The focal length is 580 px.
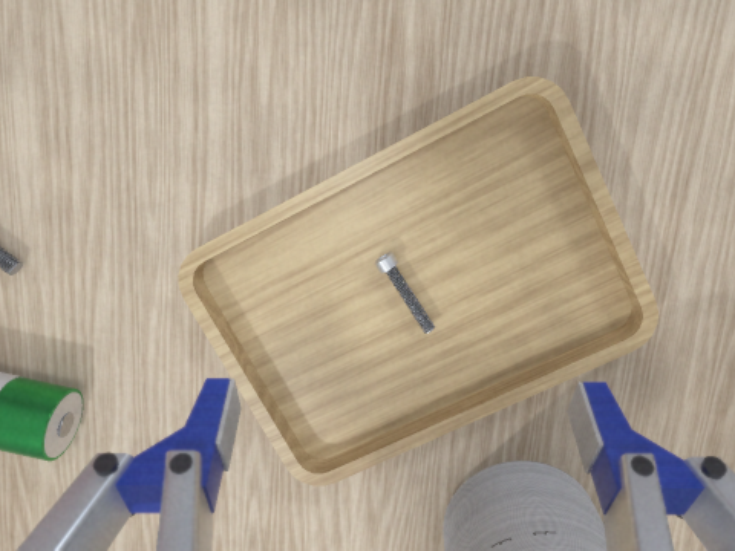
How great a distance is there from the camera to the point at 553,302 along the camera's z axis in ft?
0.836

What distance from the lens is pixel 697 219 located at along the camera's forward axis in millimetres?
245

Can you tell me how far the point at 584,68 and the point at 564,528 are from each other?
0.184 metres

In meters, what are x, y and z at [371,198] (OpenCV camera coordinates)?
(0.002, -0.033, 0.250)

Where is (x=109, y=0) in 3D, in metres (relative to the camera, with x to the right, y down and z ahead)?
(-0.105, -0.113, 0.241)

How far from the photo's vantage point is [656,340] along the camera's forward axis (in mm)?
259

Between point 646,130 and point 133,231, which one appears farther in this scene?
point 133,231

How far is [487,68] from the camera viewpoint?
0.237 m

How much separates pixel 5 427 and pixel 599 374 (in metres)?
0.262

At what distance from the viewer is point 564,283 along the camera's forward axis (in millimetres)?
253

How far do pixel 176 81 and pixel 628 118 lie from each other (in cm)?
18.9

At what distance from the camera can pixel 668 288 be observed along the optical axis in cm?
25.3

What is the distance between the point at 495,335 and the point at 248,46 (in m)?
0.163

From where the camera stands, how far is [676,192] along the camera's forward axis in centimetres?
24.3

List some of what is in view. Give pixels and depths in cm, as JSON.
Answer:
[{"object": "tray", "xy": [472, 260], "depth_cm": 25.3}, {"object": "bolt", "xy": [405, 290], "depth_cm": 25.1}]

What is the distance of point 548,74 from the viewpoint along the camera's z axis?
0.774 feet
